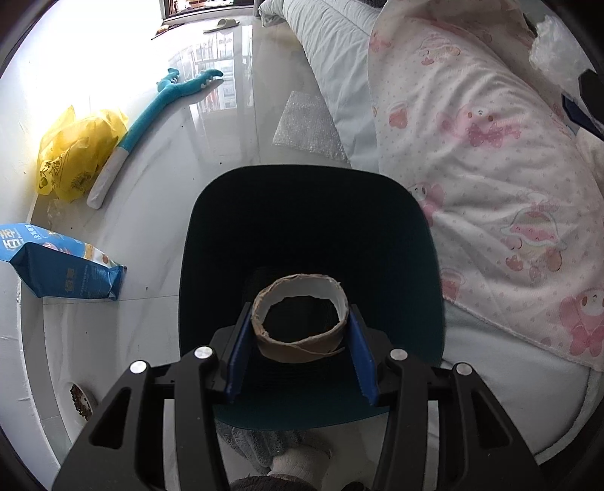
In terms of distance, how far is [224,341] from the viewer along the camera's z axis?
0.086 metres

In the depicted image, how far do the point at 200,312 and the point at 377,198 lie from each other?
0.664 ft

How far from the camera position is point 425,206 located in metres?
0.206

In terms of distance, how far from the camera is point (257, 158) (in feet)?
1.786

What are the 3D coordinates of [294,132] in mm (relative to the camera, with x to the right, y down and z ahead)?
(-15, -326, 587)

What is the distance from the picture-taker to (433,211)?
0.643ft

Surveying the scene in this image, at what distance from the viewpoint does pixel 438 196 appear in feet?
0.611

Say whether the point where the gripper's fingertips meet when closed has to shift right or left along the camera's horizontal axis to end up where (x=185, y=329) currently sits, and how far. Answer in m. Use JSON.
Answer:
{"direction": "left", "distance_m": 0.084}

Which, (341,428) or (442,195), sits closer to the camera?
(442,195)

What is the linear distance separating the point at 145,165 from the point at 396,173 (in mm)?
605

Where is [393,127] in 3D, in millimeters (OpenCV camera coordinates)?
(106, -139, 222)

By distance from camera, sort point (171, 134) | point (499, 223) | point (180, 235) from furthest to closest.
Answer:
point (171, 134), point (180, 235), point (499, 223)

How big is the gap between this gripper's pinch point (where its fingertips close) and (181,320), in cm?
9.0

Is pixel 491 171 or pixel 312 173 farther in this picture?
pixel 312 173

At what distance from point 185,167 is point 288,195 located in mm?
426

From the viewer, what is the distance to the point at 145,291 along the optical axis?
0.406 metres

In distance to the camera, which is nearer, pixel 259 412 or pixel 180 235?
pixel 259 412

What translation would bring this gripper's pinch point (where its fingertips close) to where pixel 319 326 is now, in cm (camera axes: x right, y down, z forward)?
(3.5, 9.8, 26.2)

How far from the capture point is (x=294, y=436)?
324 mm

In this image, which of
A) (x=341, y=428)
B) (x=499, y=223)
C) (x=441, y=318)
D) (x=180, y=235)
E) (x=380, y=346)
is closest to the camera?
(x=380, y=346)

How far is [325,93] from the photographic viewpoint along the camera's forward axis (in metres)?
0.382

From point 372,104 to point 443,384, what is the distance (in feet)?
0.976

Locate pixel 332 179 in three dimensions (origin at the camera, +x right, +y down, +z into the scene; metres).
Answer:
(0.031, -0.068, 0.216)

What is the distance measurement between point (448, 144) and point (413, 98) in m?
0.070

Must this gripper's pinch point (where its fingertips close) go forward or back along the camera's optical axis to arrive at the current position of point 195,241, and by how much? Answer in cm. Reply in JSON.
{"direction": "forward", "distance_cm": 4.4}

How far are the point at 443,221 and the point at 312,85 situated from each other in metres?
0.766

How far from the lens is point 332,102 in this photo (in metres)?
0.360
